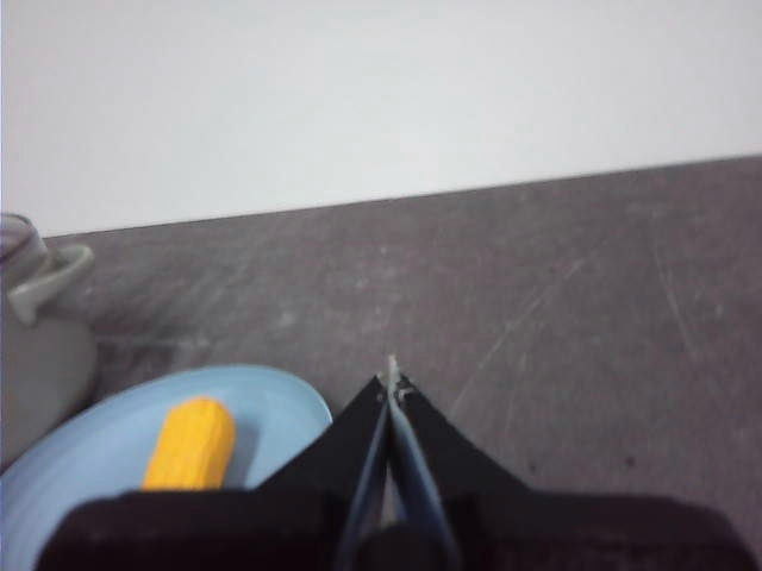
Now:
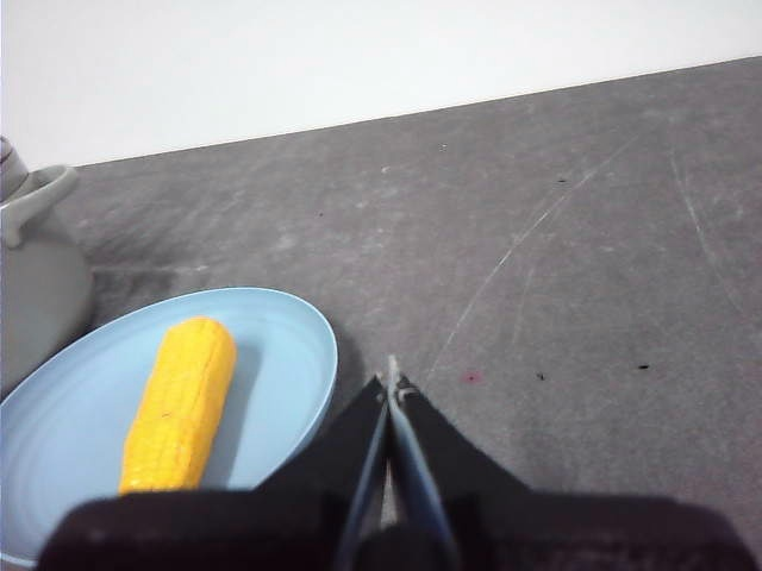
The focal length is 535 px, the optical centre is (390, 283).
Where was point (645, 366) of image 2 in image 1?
[632, 461]
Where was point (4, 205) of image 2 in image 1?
[24, 286]
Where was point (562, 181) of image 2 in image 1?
[552, 270]
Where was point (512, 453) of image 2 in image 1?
hidden
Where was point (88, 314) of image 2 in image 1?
[91, 387]
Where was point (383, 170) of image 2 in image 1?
[382, 251]
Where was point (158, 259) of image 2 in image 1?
[161, 332]
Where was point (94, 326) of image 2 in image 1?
[96, 399]
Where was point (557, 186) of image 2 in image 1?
[548, 274]
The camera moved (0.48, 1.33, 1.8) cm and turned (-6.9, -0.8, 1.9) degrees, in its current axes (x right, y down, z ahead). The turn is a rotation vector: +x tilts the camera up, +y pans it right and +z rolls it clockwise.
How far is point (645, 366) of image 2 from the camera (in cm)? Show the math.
Match in image 1: (632, 461)
Lens distortion: small
With the camera's turn undone = (632, 461) rotated by (6.9, 0.8, -1.9) degrees = (638, 385)
Disparity in y = 385 − 366 = 19 px
Pixels from centre = 385 − 283 = 102 px
Depth = (focal length × move down − pixels from centre × move ahead) / disparity = (535 × 1.33 − 102 × 1.8) / 19 = (711.55 − 183.6) / 19 = 527.95 / 19 = 27.8 cm
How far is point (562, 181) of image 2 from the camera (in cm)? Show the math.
Match in image 1: (552, 270)
Lens distortion: small
With the camera's turn undone = (552, 270) rotated by (6.9, 0.8, -1.9) degrees = (560, 199)
Disparity in y = 199 − 181 = 18 px
Pixels from centre = 199 − 283 = -84 px
Depth = (focal length × move down − pixels from centre × move ahead) / disparity = (535 × 1.33 − (-84) × 1.8) / 18 = (711.55 − (-151.2)) / 18 = 862.75 / 18 = 47.9 cm
